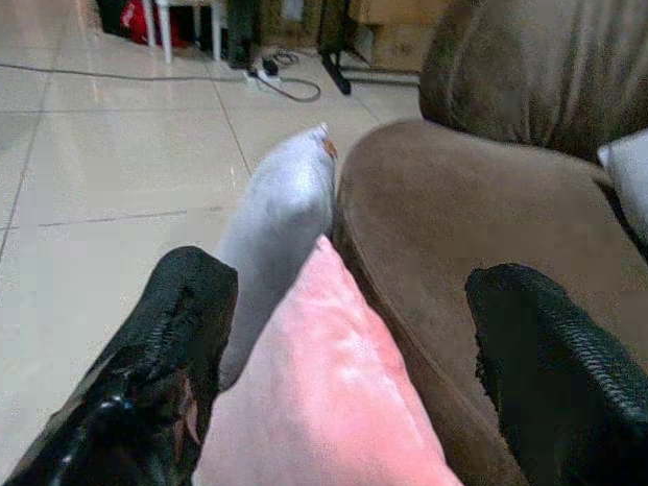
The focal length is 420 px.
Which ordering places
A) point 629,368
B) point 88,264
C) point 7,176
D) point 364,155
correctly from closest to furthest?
1. point 629,368
2. point 364,155
3. point 88,264
4. point 7,176

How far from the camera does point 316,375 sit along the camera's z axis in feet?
1.277

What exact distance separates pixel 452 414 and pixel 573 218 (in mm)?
290

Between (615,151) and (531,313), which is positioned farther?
(615,151)

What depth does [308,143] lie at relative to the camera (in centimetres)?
60.8

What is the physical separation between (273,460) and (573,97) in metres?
0.660

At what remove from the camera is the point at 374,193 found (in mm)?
512

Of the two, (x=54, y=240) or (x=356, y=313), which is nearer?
(x=356, y=313)

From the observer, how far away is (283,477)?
377mm

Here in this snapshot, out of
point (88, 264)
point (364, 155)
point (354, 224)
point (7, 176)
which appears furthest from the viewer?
point (7, 176)

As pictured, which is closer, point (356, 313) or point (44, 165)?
point (356, 313)

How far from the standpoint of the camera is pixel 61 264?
2.873ft

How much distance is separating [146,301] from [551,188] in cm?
57.9

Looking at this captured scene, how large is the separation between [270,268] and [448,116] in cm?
38.5

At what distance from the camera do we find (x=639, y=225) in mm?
469

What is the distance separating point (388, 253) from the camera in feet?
1.471

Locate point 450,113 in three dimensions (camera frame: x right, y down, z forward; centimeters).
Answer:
(20.2, -20.8, 67.5)

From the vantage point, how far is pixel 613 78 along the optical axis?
63.0 cm

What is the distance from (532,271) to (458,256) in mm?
354

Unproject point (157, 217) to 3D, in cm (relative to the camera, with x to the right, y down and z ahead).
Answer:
(-40.0, -6.1, 100.9)

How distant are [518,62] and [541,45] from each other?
0.038 m

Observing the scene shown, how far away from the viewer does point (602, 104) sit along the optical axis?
25.51 inches

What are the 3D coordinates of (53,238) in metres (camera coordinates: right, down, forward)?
(-0.594, -0.010, 0.923)
